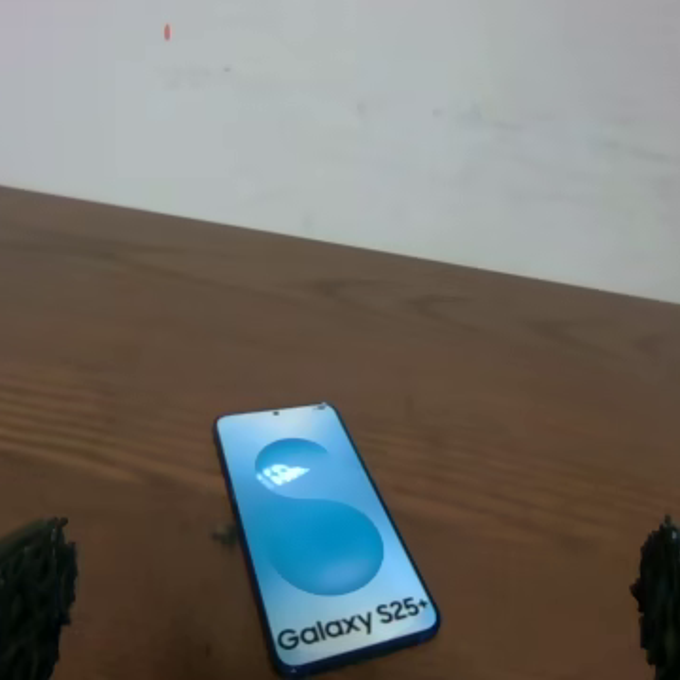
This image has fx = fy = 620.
| the phone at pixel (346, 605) distance from viewpoint | 26 cm. |
| tool-frame planar fingertip move to the phone | Left: 1 cm, down: 15 cm. |
